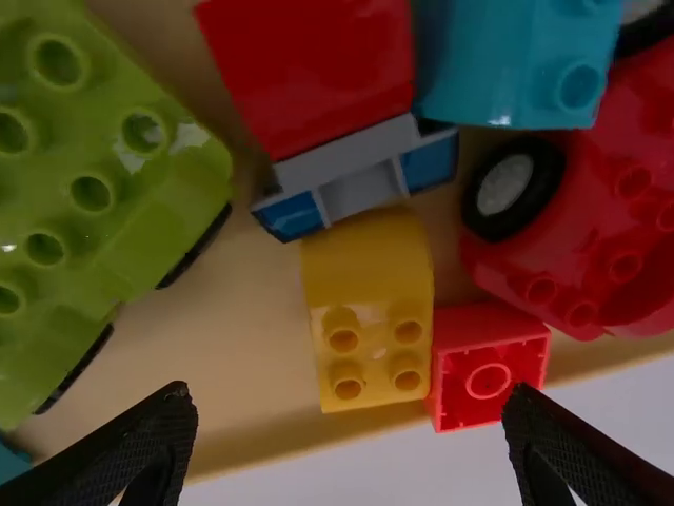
1. What advance is still needed to bring the fingertips level with the small red block seen at 489,367? Write numbers in words.
Two centimetres.
2. To point the jaws dead-on at the blue block seen at 527,64, how much should they move horizontally and vertically in the gripper frame? Write numbers in words.
Three centimetres to the right / seven centimetres up.
3. Let me know the depth of the yellow curved block seen at 370,310. Write numbers in words.
Ten centimetres.
4. Is the small red block seen at 489,367 to the gripper's left or to its right?
Right.
